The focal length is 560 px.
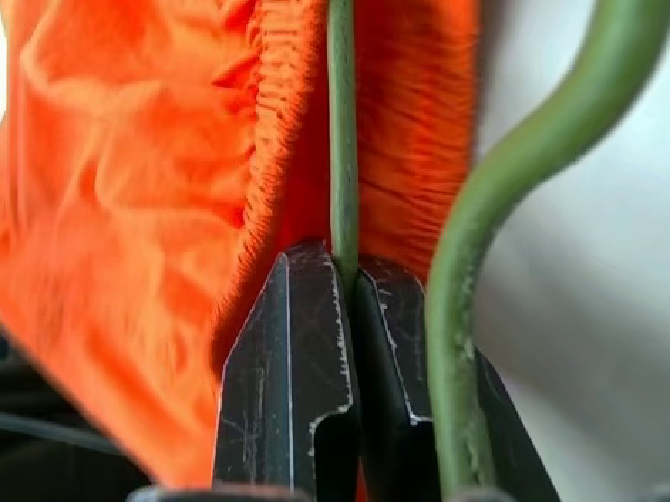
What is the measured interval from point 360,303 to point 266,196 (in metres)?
0.028

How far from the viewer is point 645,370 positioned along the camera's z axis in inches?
3.78

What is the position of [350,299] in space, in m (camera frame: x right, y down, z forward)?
(0.002, 0.007, 0.080)

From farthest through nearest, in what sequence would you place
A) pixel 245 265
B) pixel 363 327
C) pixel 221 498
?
pixel 245 265
pixel 363 327
pixel 221 498

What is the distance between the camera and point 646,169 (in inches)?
3.59

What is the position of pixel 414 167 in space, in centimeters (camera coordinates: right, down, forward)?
(1.4, -1.5, 9.9)

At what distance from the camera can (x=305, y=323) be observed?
0.219 feet

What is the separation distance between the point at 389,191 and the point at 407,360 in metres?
0.043

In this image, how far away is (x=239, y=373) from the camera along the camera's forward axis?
0.066 metres

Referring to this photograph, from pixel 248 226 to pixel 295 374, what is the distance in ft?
0.145

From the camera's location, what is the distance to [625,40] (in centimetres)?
5.1

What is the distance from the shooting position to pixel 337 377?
61 mm

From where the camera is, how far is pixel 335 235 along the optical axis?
0.273 feet

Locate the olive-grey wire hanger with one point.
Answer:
[340, 101]

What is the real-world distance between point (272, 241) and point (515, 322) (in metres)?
0.048

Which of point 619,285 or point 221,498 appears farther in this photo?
point 619,285

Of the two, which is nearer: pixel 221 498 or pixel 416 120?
pixel 221 498

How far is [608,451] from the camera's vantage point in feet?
0.336
